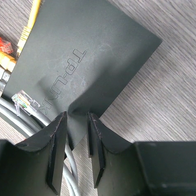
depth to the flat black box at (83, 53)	139 millimeters
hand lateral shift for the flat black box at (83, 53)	right: 6 millimeters
